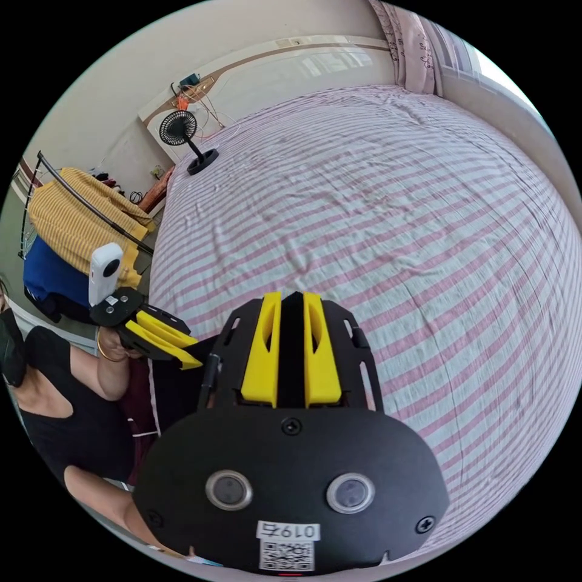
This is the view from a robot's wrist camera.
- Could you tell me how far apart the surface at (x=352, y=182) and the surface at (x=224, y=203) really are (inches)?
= 17.0
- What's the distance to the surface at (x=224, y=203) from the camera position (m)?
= 0.529
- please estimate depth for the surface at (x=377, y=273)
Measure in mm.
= 278
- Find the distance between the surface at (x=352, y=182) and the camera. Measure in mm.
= 381
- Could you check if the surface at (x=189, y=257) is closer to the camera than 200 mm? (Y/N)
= N
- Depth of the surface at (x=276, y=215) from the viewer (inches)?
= 16.3
